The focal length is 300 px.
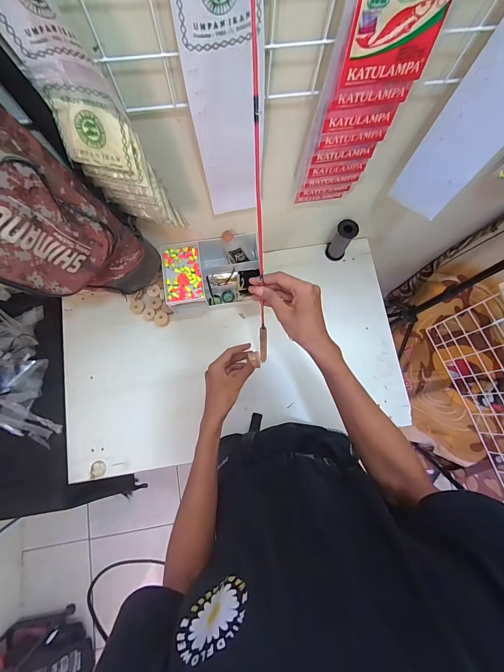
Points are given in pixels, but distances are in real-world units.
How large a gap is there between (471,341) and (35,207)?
1024 millimetres

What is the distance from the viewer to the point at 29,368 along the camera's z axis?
708 mm

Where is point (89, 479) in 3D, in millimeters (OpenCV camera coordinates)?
(-368, 325, 685)

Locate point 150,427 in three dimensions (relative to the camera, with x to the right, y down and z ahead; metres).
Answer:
(-0.242, 0.220, 0.723)

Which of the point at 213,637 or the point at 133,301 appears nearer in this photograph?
the point at 213,637

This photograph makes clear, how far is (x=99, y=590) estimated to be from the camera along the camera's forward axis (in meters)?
1.131

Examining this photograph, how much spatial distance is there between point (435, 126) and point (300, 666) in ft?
2.052

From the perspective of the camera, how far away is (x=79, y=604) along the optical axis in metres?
1.214

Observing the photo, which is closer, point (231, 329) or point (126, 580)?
point (231, 329)

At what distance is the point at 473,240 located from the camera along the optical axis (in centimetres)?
87.5

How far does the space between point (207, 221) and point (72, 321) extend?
42.4cm

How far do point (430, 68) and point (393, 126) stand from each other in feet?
0.303

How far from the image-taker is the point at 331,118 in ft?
1.318

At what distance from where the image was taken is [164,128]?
41.8cm

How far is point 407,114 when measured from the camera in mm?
468

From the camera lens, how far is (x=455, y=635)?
0.187 meters

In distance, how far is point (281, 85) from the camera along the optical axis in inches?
15.18

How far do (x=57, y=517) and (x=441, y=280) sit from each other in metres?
1.739

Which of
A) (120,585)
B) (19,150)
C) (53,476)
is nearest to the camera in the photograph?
(19,150)

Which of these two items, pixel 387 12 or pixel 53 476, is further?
pixel 53 476

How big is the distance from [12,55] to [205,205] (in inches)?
12.87

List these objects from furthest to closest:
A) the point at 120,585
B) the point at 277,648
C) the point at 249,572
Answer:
1. the point at 120,585
2. the point at 249,572
3. the point at 277,648

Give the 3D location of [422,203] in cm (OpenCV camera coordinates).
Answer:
(31.4, -24.4, 55.8)
